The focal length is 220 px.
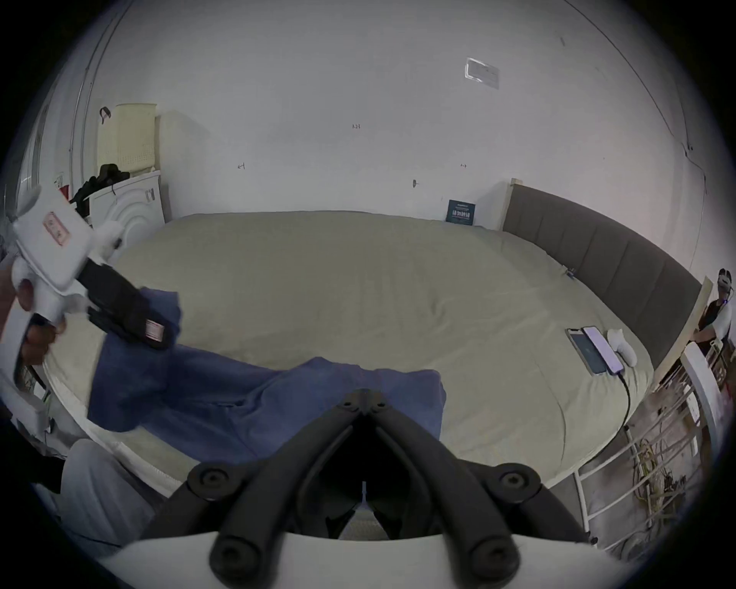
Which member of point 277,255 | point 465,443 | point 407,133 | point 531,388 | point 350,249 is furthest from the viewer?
point 407,133

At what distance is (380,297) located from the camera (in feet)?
1.41

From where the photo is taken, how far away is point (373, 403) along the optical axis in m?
0.09

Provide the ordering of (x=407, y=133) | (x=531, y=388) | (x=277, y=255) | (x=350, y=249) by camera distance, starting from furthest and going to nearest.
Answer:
(x=407, y=133) > (x=350, y=249) > (x=277, y=255) > (x=531, y=388)

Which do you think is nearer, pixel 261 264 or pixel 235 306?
pixel 235 306

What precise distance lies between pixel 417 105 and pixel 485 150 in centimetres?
45.4

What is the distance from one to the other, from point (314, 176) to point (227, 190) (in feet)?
1.78

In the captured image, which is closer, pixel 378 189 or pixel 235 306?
pixel 235 306

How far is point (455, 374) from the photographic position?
11.42 inches

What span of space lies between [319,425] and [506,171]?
1.48 meters

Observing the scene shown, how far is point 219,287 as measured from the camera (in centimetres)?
40.4

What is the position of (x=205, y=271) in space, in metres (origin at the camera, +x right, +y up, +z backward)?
(-0.415, 0.061, -0.456)

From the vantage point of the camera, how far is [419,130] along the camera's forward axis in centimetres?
90.9

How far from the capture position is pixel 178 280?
1.340 ft

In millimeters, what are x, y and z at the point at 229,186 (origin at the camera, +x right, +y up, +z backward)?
(-813, 636, -1004)

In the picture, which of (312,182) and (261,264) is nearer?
(261,264)

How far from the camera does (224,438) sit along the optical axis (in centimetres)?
15.9

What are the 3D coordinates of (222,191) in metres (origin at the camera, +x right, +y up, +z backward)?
(-0.864, 0.613, -1.016)

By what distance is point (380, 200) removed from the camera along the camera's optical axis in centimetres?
111.7

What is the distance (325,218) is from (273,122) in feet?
2.13

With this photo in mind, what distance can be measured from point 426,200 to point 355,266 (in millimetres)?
827

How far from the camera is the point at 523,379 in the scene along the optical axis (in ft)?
0.92

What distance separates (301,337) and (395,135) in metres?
1.10
